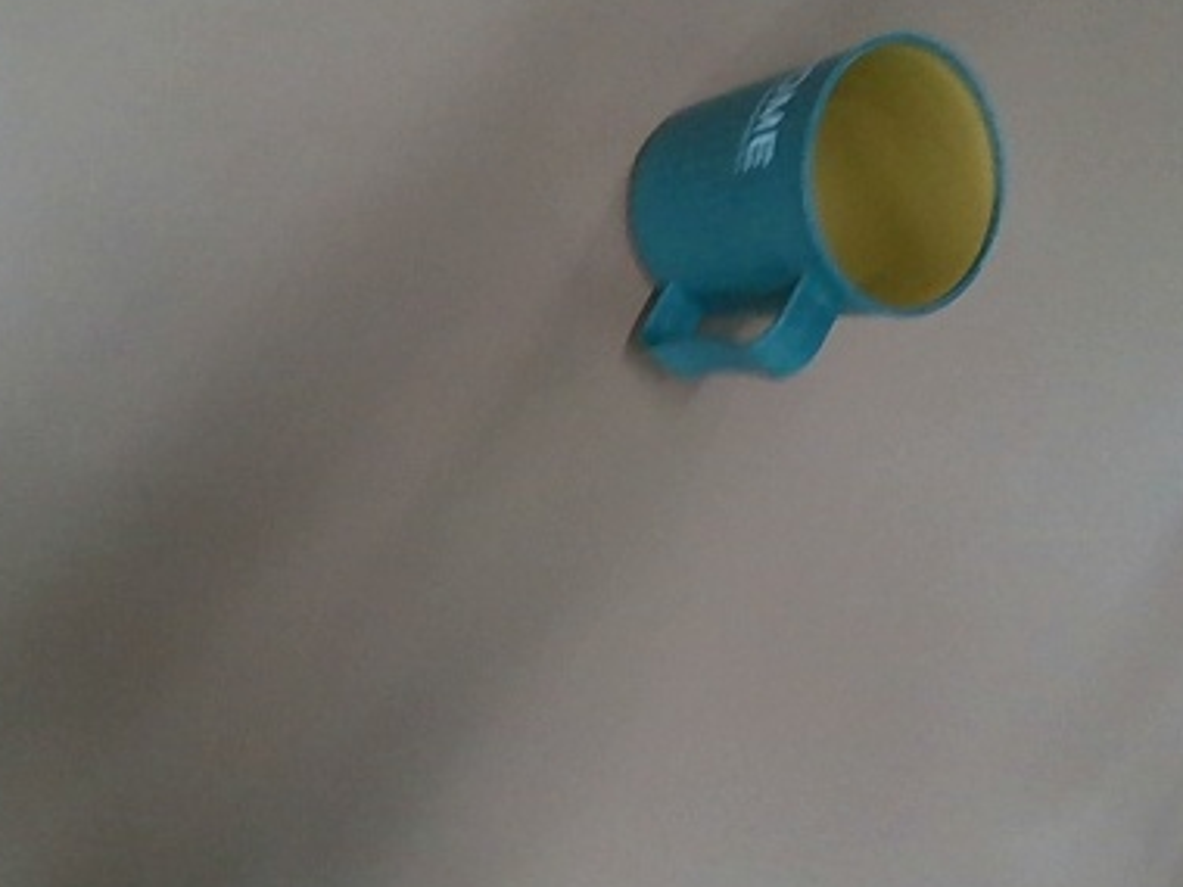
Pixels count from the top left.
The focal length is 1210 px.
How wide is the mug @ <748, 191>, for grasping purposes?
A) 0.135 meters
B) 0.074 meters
B)
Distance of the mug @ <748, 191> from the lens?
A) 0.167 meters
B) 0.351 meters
B)
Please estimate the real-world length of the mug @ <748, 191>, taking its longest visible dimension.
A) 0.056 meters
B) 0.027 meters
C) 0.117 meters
C)
